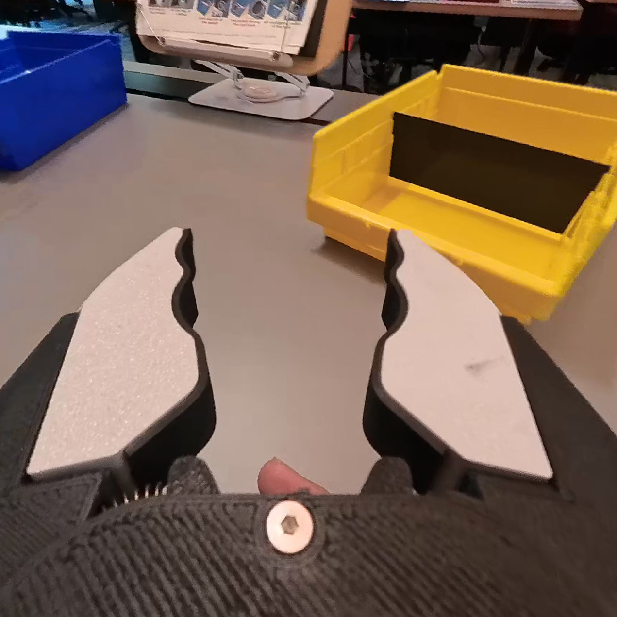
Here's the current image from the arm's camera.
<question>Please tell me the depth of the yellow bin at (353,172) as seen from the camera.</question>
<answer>37.6 centimetres</answer>
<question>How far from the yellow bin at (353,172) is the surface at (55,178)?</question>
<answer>36.1 centimetres</answer>
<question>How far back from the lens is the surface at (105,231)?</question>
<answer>37.7 centimetres</answer>
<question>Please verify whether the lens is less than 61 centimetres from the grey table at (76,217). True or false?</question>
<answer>true</answer>
